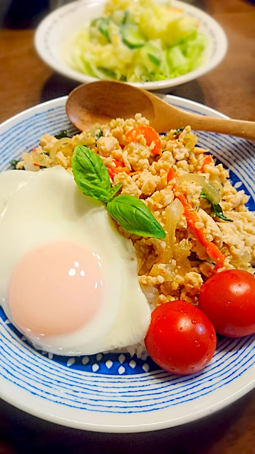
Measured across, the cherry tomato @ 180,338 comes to 1 inch.
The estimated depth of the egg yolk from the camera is 8 inches.
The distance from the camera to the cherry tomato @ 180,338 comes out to 7 inches.
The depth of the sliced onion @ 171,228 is 8 inches.
